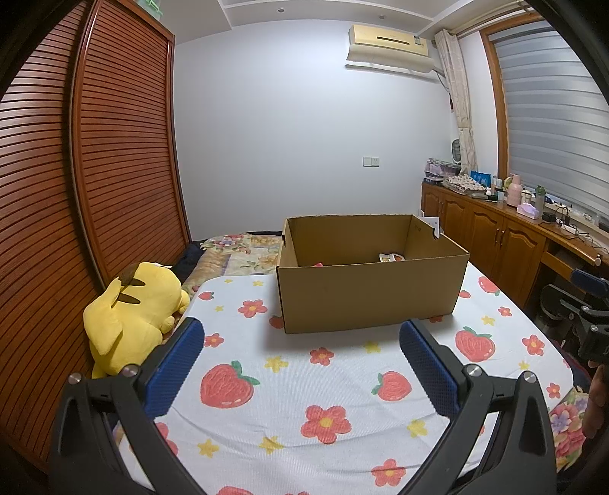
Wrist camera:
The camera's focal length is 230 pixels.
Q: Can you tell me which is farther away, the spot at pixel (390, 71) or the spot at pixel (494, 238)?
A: The spot at pixel (390, 71).
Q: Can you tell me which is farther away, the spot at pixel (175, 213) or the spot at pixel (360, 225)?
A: The spot at pixel (175, 213).
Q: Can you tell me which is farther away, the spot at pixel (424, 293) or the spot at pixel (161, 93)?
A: The spot at pixel (161, 93).
